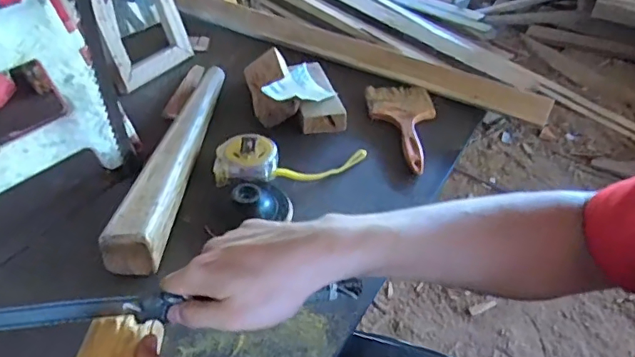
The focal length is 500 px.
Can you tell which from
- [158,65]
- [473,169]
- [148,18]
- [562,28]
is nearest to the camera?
[158,65]

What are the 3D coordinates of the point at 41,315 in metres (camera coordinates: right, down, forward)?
(-0.210, 0.104, 0.386)

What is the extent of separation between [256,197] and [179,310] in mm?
169

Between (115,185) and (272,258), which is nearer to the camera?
(272,258)

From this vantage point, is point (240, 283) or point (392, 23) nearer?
point (240, 283)

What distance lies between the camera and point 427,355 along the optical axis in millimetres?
620

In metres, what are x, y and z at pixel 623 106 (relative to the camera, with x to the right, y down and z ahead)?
(1.227, -0.286, 1.964)

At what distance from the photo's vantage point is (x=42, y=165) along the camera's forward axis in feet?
1.714

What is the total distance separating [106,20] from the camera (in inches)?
26.89

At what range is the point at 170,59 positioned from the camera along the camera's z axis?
2.519 ft

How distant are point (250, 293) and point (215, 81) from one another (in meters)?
0.421

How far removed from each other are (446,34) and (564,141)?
0.806m

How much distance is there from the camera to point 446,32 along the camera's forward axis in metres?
2.401

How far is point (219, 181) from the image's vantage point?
1.860 feet

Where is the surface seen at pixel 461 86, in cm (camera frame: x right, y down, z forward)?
(20.6, -13.0, 70.7)

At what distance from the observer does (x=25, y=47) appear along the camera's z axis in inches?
19.29

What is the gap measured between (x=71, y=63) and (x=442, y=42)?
1.945m

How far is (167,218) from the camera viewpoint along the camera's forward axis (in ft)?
1.626

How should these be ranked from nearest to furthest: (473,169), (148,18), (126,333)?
1. (126,333)
2. (148,18)
3. (473,169)

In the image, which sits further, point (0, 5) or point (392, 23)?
point (392, 23)

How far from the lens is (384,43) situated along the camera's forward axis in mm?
2243

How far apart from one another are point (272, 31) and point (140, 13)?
22.8 centimetres

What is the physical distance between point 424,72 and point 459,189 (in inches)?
42.33
